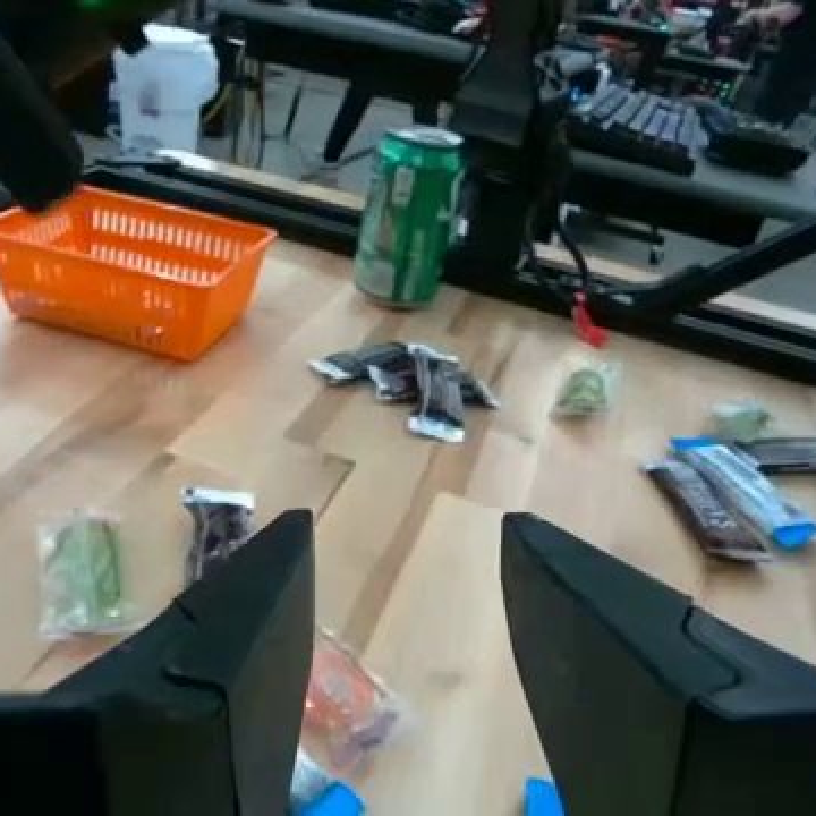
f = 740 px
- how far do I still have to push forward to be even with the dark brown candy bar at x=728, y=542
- 8.4in
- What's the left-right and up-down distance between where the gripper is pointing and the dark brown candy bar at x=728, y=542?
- 6.9in to the right and 4.8in down
